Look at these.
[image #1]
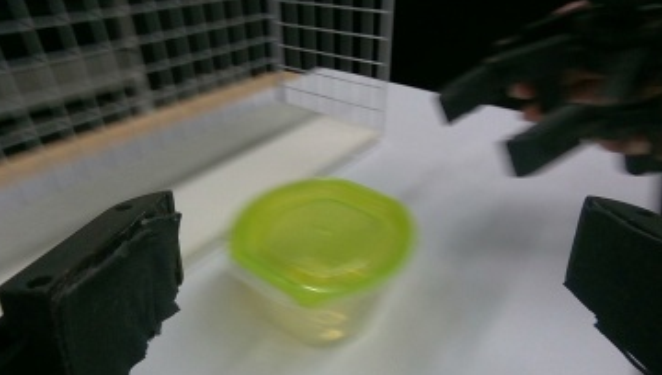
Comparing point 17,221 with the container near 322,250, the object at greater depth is point 17,221.
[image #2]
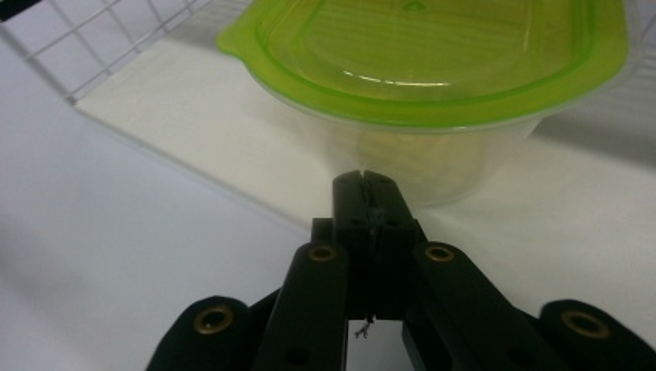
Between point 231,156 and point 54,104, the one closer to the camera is point 231,156.
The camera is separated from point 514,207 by 12.4 cm.
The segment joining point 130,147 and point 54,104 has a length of 8.8 cm.
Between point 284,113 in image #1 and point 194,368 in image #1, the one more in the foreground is point 194,368 in image #1.
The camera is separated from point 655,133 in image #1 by 23.5 cm.
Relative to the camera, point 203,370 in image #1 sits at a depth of 22.2 cm.
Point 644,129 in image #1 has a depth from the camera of 22.8 cm.
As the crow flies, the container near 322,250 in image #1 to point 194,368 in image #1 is 9.8 cm.
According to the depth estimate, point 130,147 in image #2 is 19.2 cm from the camera.
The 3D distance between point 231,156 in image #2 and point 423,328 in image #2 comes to 11.8 cm.
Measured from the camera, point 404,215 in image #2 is 8.1 cm away.
